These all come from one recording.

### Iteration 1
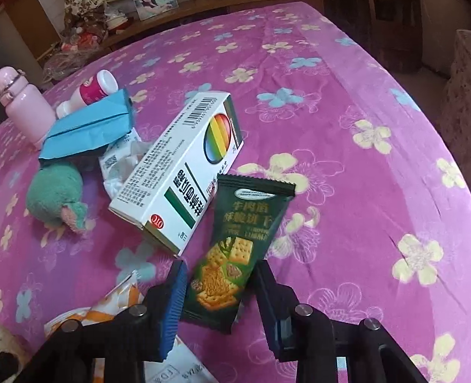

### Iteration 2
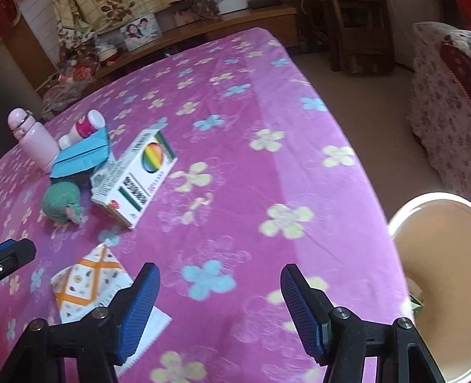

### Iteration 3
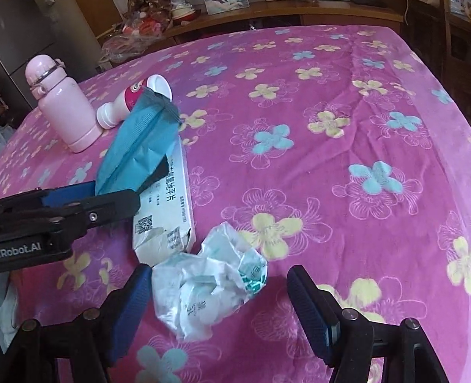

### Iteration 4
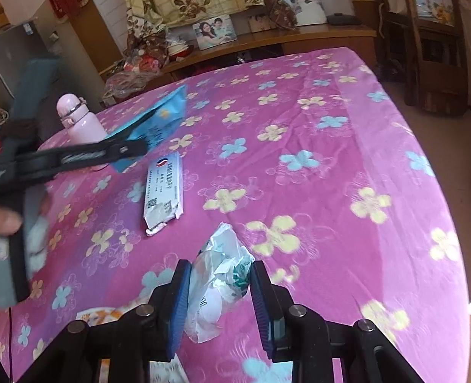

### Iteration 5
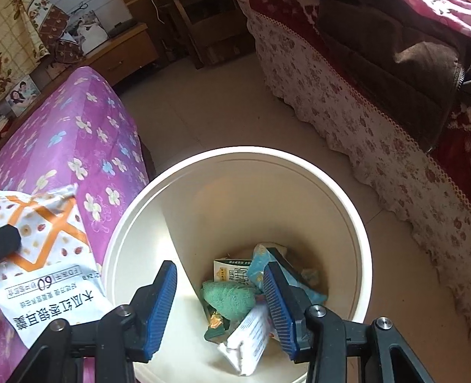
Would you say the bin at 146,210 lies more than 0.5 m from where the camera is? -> no
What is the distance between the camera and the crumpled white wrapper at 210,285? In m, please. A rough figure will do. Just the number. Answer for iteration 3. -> 0.11
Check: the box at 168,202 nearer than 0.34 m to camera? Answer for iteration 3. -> yes
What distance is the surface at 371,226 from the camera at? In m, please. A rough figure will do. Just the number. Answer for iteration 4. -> 0.17
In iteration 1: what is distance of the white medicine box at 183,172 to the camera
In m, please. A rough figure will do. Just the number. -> 0.12
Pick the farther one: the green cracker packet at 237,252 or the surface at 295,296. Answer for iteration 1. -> green cracker packet at 237,252
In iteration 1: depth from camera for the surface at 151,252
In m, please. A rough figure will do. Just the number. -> 0.15
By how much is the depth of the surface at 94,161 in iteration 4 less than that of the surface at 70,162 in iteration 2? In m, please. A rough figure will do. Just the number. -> 0.12
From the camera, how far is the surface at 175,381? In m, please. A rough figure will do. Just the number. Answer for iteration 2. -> 0.13
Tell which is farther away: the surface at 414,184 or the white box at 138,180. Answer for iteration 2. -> surface at 414,184
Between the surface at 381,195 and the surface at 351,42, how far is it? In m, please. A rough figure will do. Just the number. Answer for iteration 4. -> 1.23
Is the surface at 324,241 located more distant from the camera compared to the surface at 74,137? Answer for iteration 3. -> no
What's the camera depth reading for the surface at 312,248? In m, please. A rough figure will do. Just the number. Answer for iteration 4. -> 0.18
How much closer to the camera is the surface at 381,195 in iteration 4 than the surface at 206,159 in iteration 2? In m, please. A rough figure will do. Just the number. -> 0.08
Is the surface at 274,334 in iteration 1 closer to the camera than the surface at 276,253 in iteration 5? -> yes
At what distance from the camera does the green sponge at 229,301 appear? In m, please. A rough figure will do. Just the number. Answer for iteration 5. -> 0.32
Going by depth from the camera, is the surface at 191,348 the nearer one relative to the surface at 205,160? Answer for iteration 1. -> yes
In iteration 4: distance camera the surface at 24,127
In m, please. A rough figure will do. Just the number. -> 0.11
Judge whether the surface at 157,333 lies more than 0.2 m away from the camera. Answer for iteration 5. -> no
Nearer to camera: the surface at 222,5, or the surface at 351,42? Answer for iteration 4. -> surface at 351,42
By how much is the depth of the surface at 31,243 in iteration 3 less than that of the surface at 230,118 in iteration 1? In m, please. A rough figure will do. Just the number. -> 0.08
